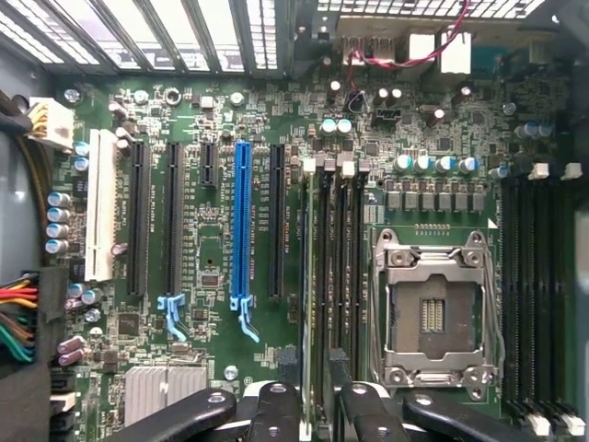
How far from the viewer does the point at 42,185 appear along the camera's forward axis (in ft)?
0.701

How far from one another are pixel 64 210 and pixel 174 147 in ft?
0.253

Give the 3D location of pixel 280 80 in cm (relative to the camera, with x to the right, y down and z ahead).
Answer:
(-0.9, -9.1, 22.8)

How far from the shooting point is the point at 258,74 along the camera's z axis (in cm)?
22.1

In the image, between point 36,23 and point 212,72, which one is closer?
point 36,23

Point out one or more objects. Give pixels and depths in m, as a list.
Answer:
- ram (309, 276): 0.217 m
- CPU socket (433, 308): 0.223 m

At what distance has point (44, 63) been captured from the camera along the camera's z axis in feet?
0.686

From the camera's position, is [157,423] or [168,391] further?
[168,391]

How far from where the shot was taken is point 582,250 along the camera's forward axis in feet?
0.747

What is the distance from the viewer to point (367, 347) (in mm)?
221

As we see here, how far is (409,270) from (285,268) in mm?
74

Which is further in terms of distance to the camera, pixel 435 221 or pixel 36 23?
pixel 435 221

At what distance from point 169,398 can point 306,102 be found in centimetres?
19.6

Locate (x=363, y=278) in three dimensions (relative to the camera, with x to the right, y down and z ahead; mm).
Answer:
(43, 33, 223)

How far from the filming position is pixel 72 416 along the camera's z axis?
0.213m

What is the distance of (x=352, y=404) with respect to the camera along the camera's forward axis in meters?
0.101

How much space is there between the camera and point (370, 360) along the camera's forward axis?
221 mm

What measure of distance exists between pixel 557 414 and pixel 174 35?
30.3 centimetres
